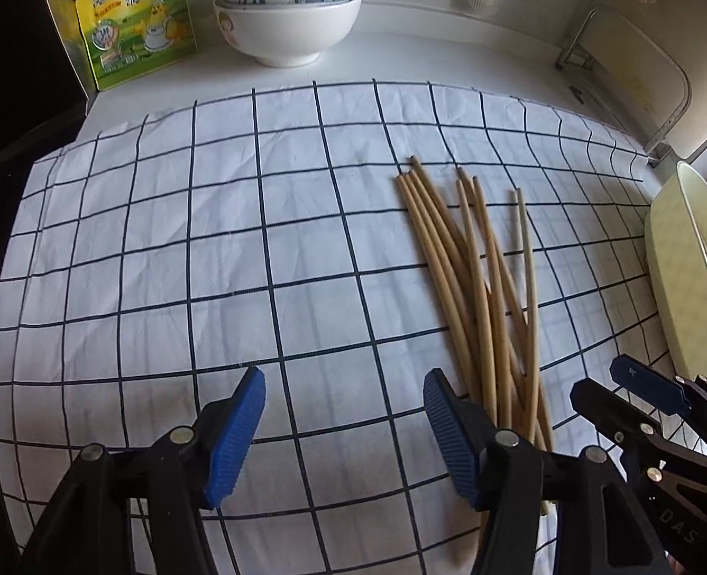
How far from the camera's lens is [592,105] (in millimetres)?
330

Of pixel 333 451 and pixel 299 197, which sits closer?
pixel 333 451

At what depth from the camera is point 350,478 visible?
13.6 cm

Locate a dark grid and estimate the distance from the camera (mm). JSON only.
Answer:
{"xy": [187, 254], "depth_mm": 170}

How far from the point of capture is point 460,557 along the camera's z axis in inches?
4.82

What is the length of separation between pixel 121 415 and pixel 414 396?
0.516 feet

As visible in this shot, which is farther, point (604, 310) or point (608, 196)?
point (608, 196)

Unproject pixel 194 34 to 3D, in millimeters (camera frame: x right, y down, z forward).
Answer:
(-168, -275, 237)

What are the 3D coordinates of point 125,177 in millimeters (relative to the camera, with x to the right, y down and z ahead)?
(-164, -80, 182)

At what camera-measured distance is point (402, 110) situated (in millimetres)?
224

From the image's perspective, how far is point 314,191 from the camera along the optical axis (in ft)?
0.638

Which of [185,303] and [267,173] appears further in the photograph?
[267,173]

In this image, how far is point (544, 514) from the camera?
132mm

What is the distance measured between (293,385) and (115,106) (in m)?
0.321

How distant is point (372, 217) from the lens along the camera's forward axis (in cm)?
19.2

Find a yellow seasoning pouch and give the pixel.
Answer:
[137, 16]

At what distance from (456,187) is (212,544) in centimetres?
26.0

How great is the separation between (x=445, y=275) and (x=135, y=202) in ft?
0.674

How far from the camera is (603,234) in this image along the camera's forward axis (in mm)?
223
